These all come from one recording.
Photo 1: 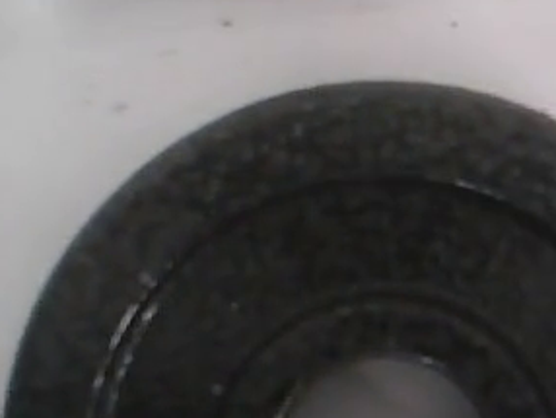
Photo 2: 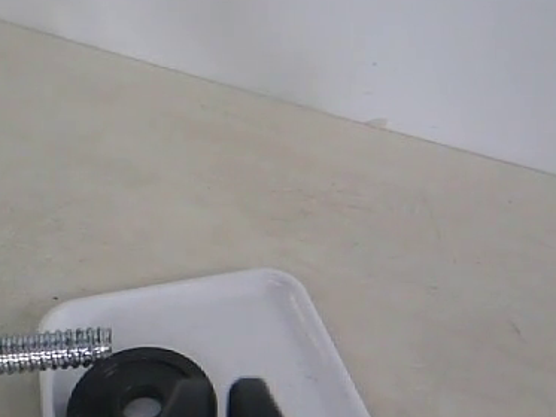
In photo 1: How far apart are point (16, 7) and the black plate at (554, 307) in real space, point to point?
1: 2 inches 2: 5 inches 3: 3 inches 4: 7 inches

3

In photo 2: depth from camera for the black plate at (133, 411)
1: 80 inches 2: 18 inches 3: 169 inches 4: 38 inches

2

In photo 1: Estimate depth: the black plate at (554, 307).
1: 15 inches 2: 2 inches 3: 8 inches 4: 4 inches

4

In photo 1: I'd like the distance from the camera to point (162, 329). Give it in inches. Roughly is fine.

4 inches

